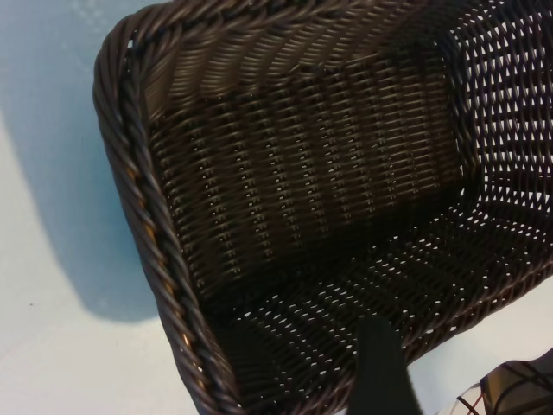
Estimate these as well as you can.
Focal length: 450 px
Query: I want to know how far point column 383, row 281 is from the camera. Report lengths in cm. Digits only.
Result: 28.4
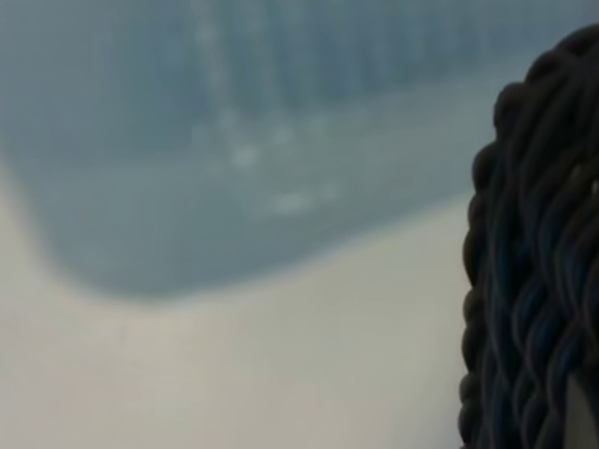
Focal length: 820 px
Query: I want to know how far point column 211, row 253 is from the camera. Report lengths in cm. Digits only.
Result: 25.9
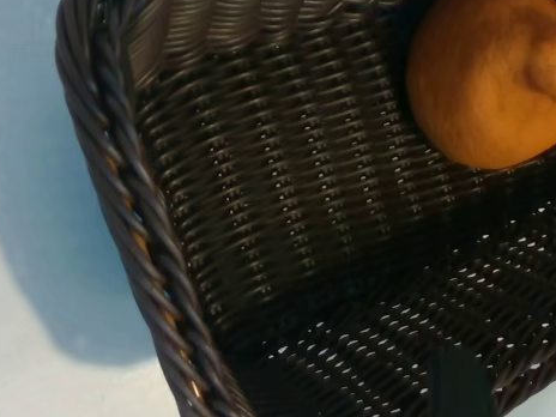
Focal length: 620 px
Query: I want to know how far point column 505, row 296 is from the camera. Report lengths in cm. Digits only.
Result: 27.7
